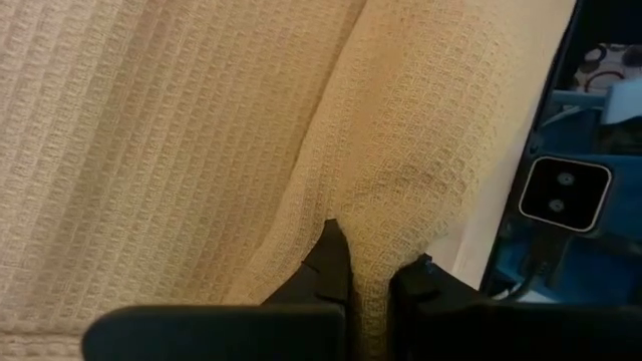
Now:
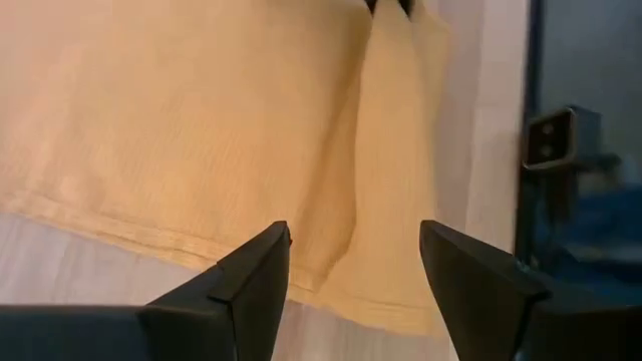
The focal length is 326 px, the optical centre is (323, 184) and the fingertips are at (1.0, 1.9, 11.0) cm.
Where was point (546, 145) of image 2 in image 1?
[558, 201]
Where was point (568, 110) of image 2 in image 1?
[603, 169]
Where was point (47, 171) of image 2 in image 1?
out of view
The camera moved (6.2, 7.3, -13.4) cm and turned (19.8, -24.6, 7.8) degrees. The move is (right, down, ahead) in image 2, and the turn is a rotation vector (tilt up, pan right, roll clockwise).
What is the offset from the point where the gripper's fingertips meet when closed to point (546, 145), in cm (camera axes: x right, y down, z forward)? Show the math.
In image 1: (558, 201)
Lens distortion: small
With the camera's turn undone = (558, 201) rotated by (-19.8, 24.6, -7.8) degrees = (956, 303)
Shift in x = 956 - 546 = 410 px
Pixels from centre = 956 - 323 = 633 px
Depth = (focal length · move right - pixels from centre · move ahead) / shift = (326 · 6.2 - 633 · (-13.4)) / 410 = (2021.2 - (-8482.2)) / 410 = 10503.4 / 410 = 25.6 cm
Right of the camera ≈ 17.7 cm
Down from the camera ≈ -3.0 cm
Offset = (right, down, depth) - fingertips = (17.7, -3.0, 25.6) - (1.0, 1.9, 11.0) = (16.7, -4.9, 14.6) cm
Between the fingers? no
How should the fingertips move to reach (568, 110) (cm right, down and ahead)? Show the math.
In image 1: (603, 169)
Lens distortion: small
With the camera's turn undone = (603, 169) rotated by (-19.8, 24.6, -7.8) degrees = (1050, 234)
Shift in x = 1050 - 568 = 482 px
Pixels from centre = 1050 - 323 = 727 px
Depth = (focal length · move right - pixels from centre · move ahead) / shift = (326 · 6.2 - 727 · (-13.4)) / 482 = (2021.2 - (-9741.8)) / 482 = 11763 / 482 = 24.4 cm
Right of the camera ≈ 18.5 cm
Down from the camera ≈ -5.6 cm
Offset = (right, down, depth) - fingertips = (18.5, -5.6, 24.4) - (1.0, 1.9, 11.0) = (17.5, -7.5, 13.4) cm
Between the fingers? no
